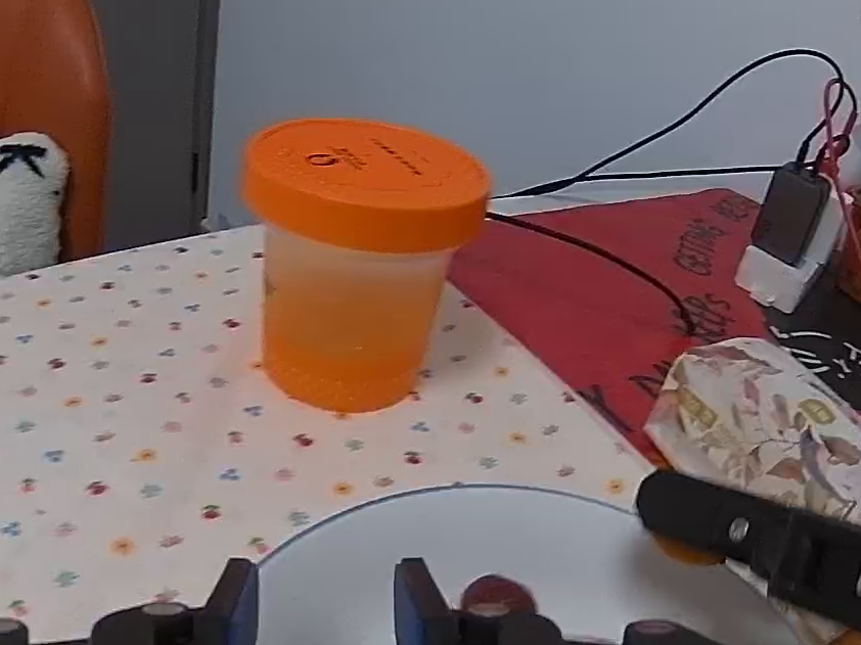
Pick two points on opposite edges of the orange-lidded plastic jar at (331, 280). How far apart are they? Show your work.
True span ≈ 13.0 cm
Endpoints: (293, 395), (384, 124)
Apparent span = sqrt((384 - 293)^2 + (395 - 124)^2) = 286 px
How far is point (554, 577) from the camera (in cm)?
24.8
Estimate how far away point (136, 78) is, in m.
1.55
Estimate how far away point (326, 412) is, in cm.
33.9
